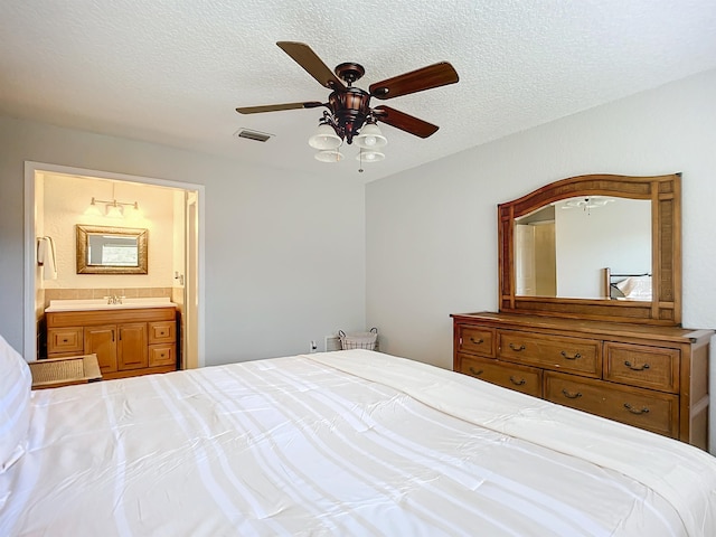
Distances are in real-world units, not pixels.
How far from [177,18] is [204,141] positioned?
1.71 m

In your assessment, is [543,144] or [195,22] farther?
[543,144]

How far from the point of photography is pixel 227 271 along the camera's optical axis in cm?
392

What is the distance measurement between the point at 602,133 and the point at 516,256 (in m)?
1.07

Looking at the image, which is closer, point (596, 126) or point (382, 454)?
point (382, 454)

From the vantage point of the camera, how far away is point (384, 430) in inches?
50.4

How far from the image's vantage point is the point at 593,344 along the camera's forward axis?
228cm

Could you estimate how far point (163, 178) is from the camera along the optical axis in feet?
11.7

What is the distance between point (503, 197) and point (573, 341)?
145 centimetres

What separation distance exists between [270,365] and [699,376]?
2.35 metres

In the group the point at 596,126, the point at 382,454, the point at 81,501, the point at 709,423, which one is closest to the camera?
the point at 81,501

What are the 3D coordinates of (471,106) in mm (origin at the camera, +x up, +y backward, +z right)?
(1137, -2719, 799)

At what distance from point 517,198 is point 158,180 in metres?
3.19

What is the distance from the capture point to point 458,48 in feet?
6.69

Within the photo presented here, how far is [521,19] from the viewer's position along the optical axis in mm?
1799

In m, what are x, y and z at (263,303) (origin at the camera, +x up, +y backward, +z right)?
(-0.38, -4.15, -1.01)

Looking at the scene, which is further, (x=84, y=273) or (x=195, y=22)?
(x=84, y=273)

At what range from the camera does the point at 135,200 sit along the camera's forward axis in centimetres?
518

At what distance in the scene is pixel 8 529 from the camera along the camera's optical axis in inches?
30.3

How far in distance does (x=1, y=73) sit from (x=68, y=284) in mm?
3214

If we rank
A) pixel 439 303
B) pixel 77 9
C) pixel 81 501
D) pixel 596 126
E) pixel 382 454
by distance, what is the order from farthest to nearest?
1. pixel 439 303
2. pixel 596 126
3. pixel 77 9
4. pixel 382 454
5. pixel 81 501

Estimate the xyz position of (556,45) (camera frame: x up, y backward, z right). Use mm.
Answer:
(1154, -1999, 1027)

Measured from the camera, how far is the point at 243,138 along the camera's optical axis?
3354 millimetres
